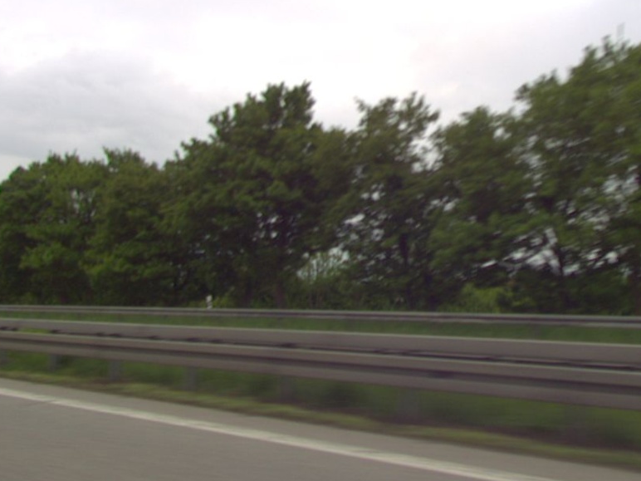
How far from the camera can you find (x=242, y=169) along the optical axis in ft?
130

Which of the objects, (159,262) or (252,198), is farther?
(159,262)

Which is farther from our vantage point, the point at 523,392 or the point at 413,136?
the point at 413,136

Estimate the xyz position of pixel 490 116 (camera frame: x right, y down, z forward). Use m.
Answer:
(6.17, -4.35, 29.82)

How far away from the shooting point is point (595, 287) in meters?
32.3

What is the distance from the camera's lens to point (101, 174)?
57.4 metres

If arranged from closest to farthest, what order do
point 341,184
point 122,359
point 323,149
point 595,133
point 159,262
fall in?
1. point 122,359
2. point 595,133
3. point 341,184
4. point 323,149
5. point 159,262

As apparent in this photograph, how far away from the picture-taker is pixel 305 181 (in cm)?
4262

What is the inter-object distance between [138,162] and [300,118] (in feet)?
62.9

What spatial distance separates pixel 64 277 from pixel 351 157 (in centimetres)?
2868

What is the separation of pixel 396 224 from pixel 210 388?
2454cm

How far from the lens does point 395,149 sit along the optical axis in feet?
115

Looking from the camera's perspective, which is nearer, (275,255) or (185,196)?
(275,255)

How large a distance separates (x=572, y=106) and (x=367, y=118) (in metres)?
12.8

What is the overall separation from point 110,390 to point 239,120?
3066cm

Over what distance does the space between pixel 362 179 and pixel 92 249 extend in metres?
28.2

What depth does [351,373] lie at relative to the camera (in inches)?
353

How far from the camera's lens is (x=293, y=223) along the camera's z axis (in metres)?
44.9

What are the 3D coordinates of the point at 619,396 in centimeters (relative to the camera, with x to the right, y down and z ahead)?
(251, 128, 674)

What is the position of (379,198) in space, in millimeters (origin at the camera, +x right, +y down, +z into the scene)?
(2627, -1808, 36665)

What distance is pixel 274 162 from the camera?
1617 inches

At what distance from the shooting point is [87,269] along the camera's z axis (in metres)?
50.8

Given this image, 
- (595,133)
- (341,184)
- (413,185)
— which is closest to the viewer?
(595,133)
